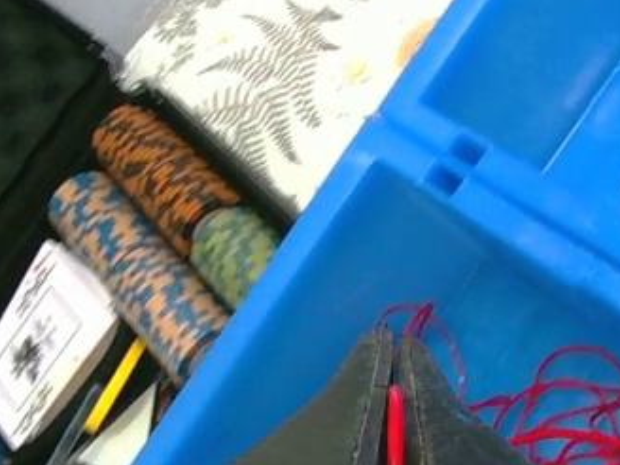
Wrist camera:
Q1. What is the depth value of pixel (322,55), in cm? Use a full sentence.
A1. The range from the camera to pixel (322,55) is 40.9 cm.

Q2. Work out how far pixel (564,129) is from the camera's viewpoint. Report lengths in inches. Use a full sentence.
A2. Along the camera's viewing axis, pixel (564,129) is 12.3 in out.

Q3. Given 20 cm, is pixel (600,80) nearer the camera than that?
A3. Nope

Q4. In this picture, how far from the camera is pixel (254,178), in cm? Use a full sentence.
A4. The camera sees pixel (254,178) at a depth of 37.3 cm.

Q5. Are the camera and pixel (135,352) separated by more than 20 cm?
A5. Yep

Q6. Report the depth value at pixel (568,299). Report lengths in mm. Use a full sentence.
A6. The z-distance from the camera to pixel (568,299) is 244 mm.

